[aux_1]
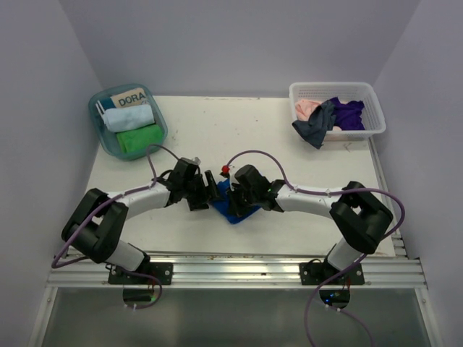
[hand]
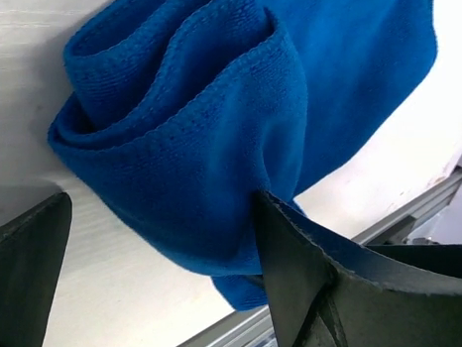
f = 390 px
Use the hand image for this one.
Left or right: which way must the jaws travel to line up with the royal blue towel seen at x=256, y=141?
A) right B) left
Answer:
A
